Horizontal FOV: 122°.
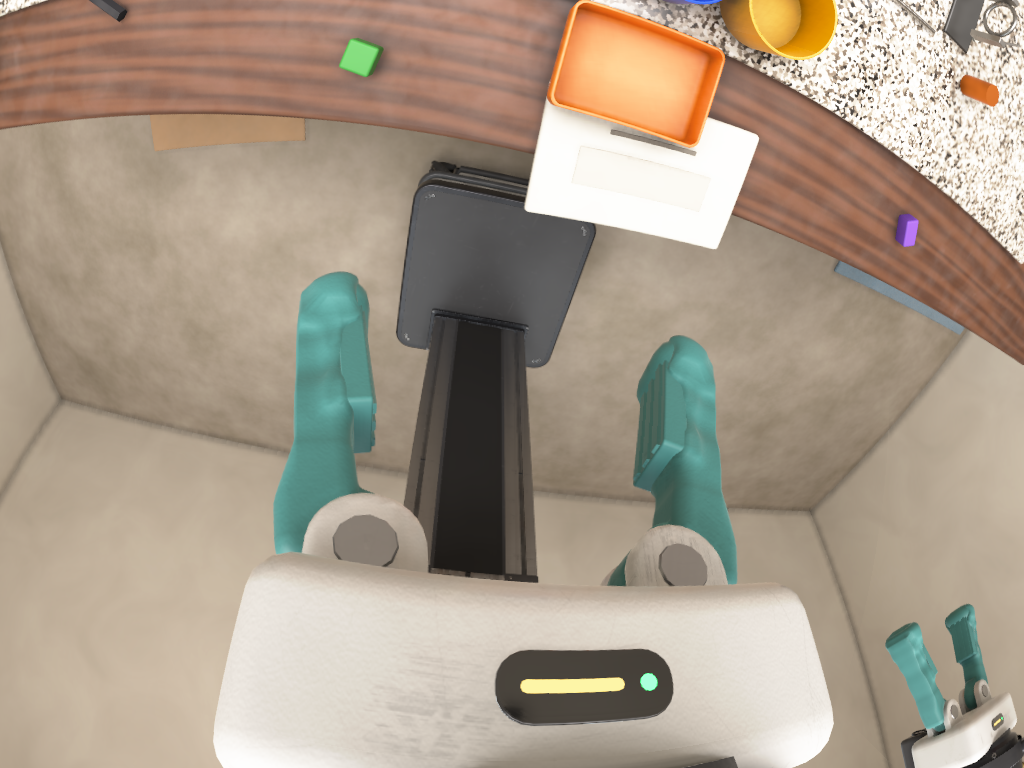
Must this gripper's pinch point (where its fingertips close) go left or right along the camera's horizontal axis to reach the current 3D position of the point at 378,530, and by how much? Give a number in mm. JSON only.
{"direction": "left", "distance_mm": 19}

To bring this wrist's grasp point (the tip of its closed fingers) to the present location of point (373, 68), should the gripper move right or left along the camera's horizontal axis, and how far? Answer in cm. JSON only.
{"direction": "left", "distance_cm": 12.4}

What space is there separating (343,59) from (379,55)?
3.2 centimetres

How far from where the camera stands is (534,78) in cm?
37.7

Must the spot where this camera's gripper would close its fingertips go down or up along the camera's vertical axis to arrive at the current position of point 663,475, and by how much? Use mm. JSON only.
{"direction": "down", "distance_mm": 32}

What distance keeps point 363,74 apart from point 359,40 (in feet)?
0.108

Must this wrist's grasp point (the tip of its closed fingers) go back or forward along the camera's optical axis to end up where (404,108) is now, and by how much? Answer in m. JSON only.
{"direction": "forward", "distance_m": 0.270}

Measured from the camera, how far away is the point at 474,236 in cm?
100.7

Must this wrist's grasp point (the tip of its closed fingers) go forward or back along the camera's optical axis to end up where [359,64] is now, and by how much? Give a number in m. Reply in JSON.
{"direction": "forward", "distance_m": 0.220}

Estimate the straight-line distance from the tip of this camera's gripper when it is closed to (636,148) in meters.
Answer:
0.380

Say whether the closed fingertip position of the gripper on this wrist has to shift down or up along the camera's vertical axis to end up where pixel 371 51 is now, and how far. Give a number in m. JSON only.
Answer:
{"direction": "up", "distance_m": 0.276}

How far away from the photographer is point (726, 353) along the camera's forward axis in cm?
155.6

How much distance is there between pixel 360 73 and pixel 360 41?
0.099 feet

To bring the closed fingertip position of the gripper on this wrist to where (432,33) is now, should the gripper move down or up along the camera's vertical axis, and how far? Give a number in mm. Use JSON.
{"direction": "up", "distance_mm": 299}

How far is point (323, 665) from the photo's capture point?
0.037 meters

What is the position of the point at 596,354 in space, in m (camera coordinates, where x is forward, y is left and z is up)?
(1.555, -0.277, 0.097)

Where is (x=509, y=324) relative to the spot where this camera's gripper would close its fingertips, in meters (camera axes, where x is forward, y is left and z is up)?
(1.037, 0.006, 0.132)

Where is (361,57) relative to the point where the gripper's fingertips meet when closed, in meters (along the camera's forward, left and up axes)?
(0.215, 0.132, 0.272)

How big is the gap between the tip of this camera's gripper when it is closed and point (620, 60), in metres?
0.375

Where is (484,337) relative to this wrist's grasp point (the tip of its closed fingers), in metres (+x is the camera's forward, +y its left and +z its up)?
(0.987, 0.064, 0.095)
